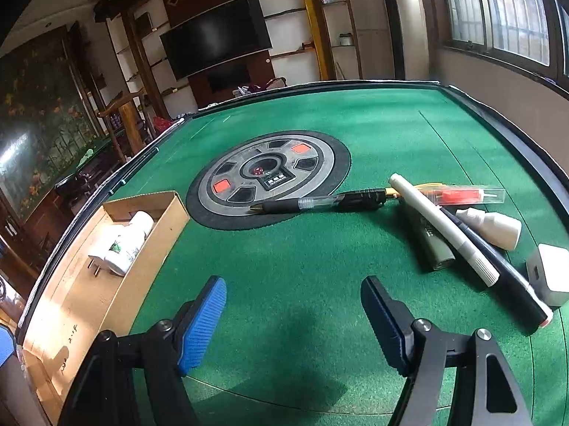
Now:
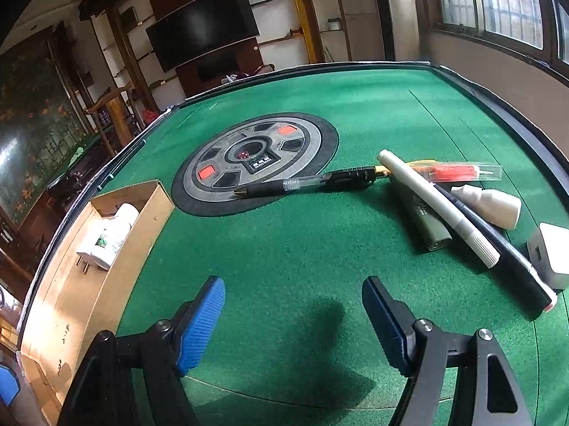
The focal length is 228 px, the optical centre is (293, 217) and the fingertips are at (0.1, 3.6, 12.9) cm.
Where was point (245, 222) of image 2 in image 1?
[261, 237]
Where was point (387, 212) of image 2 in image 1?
[396, 233]
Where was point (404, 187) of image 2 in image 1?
[412, 210]
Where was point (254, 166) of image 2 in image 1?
[269, 183]
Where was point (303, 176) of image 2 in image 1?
[316, 196]
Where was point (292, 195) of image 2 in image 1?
[306, 213]
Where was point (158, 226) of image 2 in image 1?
[173, 236]
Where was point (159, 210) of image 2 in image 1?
[175, 221]
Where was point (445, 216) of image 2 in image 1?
[450, 238]
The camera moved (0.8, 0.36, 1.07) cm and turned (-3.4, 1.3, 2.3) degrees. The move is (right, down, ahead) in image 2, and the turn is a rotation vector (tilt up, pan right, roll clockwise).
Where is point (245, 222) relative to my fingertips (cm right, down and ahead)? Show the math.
Same point in image 1: (261, 237)
Lens distortion: small
Corrected for the turn = (261, 237) rotated by (3.4, -1.3, -2.3) degrees = (256, 225)
Disparity in x = 256 - 245 = 11 px
Pixels from centre = 256 - 293 = -37 px
Depth = (focal length * move right - pixels from centre * move ahead) / disparity = (228 * 0.8 - (-37) * 1.07) / 11 = (182.4 - (-39.59)) / 11 = 221.99 / 11 = 20.2 cm
Right of the camera = (x - centre x) * depth / focal length = (245 - 293) * 20.2 / 228 = -4.3 cm
Down from the camera = (y - centre y) * depth / focal length = (222 - 217) * 20.2 / 228 = 0.4 cm
From the fingertips = (right, down, depth) - fingertips = (-4.3, 0.4, 20.2) - (0.1, 3.6, 12.9) = (-4.4, -3.2, 7.3) cm
Is that point where the fingertips would close? no
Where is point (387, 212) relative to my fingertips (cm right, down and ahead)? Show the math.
Same point in image 1: (396, 233)
Lens distortion: small
Corrected for the turn = (396, 233) rotated by (3.4, -1.3, -2.3) degrees = (390, 215)
Disparity in x = 390 - 387 = 3 px, too small to triangulate
Estimated depth ≈ 17.1 cm
Right of the camera ≈ 7.4 cm
Down from the camera ≈ -0.4 cm
From the fingertips = (right, down, depth) - fingertips = (7.4, -0.4, 17.1) - (0.1, 3.6, 12.9) = (7.3, -4.0, 4.2) cm
Is that point where the fingertips would close? no
